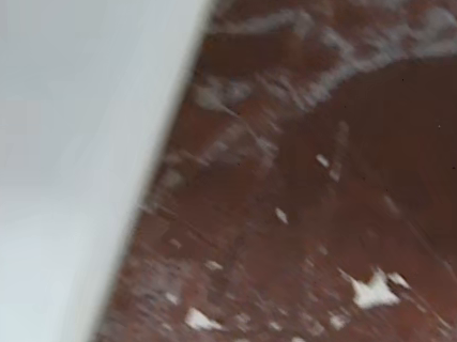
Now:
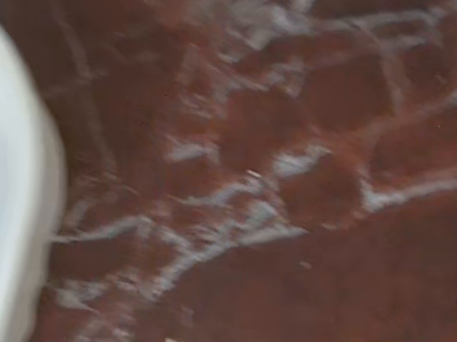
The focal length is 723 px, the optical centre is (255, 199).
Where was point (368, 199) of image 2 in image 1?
out of view
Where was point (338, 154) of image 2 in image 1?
out of view
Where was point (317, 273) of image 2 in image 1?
out of view
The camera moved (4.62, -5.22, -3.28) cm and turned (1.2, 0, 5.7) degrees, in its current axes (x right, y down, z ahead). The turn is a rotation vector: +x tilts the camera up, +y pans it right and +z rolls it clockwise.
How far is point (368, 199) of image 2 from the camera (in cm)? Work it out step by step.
Same point in image 1: out of view, so can't triangulate
Estimated depth ≈ 24.0 cm
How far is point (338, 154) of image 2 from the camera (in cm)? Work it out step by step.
Same point in image 1: out of view, so can't triangulate
Estimated depth ≈ 24.1 cm
